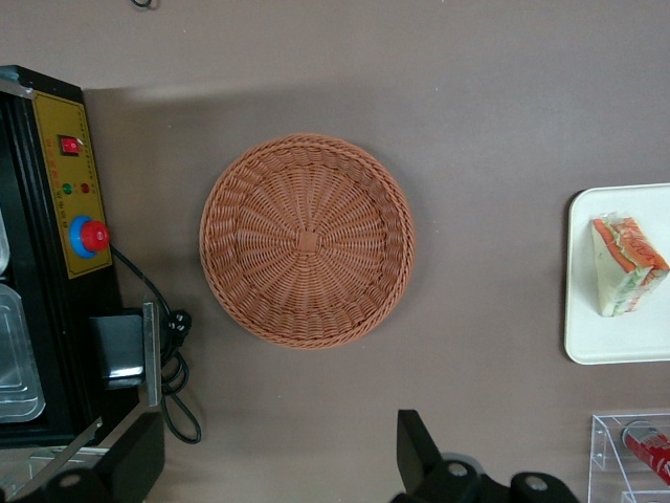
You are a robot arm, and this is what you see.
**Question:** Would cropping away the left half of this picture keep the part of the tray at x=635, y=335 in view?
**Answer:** yes

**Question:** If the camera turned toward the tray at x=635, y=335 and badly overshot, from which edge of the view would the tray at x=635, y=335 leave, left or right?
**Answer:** left

